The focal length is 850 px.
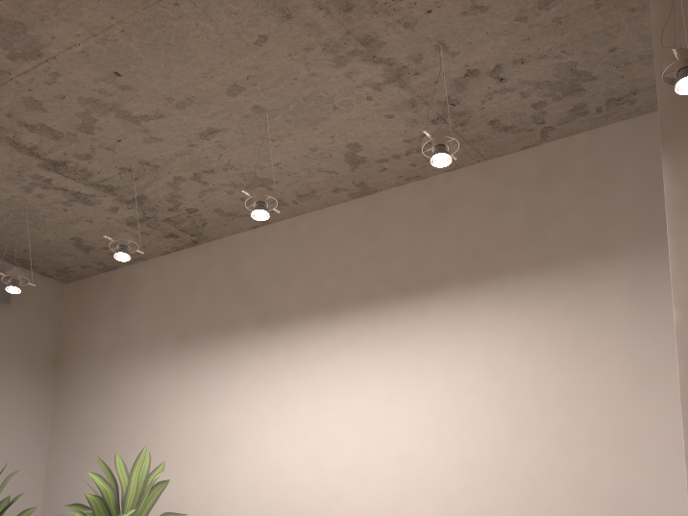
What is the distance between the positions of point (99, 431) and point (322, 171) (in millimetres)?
2137

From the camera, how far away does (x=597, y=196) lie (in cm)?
357

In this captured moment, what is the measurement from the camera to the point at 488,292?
371cm

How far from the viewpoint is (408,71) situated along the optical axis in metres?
3.35

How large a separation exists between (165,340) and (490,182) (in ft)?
6.88

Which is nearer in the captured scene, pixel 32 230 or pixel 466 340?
pixel 466 340

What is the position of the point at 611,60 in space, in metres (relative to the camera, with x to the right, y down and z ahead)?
(0.99, -0.72, 3.24)

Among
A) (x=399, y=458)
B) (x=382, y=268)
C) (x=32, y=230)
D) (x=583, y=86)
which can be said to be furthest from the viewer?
(x=32, y=230)

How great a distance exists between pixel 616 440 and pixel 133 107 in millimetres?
2358

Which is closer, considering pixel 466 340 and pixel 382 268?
pixel 466 340

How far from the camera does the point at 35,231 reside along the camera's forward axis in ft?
15.8

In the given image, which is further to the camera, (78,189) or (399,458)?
(78,189)

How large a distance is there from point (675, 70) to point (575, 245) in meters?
1.09

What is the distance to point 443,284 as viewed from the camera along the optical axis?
12.7 ft

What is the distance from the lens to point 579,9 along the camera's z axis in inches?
118

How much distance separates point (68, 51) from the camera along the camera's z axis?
10.8ft

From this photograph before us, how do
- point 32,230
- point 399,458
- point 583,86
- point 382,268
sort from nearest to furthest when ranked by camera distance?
point 583,86 < point 399,458 < point 382,268 < point 32,230

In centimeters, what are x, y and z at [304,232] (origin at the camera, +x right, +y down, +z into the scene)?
(-21, -13, 449)

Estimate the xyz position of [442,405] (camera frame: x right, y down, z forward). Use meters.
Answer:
(0.43, 0.64, 3.65)

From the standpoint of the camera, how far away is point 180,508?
437cm

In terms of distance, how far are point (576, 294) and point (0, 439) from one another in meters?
3.45

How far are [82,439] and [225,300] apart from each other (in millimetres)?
1303

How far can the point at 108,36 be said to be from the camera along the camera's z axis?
3.21 m
